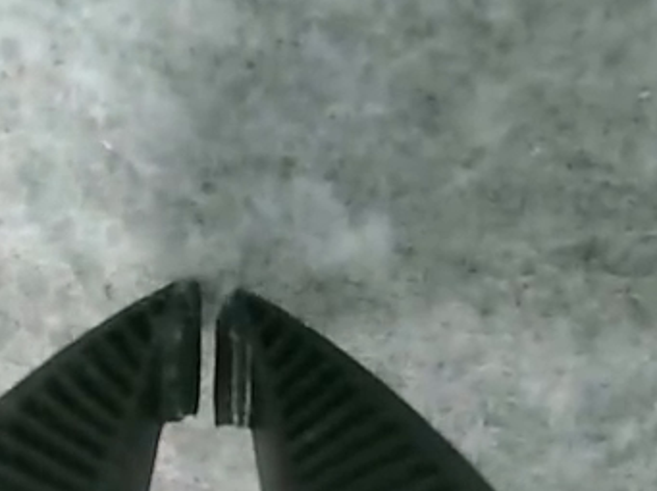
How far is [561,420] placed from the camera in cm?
13.5

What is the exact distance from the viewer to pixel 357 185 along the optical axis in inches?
4.56

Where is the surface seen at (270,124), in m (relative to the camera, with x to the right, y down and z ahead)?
(-0.007, -0.016, 0.111)

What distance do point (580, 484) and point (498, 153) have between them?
5.8 centimetres

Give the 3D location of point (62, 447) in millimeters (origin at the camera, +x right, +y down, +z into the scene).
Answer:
(-28, 22, 94)

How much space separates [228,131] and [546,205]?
0.044 metres

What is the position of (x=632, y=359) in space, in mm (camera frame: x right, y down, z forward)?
(44, 16, 130)

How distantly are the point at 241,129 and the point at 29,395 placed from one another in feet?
0.135

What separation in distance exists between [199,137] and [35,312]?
37mm

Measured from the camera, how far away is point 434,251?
0.396 ft

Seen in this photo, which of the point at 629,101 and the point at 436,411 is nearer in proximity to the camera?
the point at 629,101

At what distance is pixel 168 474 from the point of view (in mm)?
138

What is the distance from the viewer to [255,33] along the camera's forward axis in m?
0.105

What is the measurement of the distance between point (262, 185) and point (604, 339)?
0.177ft

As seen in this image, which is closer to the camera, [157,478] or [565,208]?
[565,208]

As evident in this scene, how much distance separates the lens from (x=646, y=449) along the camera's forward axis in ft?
0.453

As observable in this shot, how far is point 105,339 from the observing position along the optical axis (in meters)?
0.109

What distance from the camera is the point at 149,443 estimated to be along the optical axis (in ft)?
0.346

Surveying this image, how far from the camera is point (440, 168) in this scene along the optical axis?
0.377ft

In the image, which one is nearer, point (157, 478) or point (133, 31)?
point (133, 31)
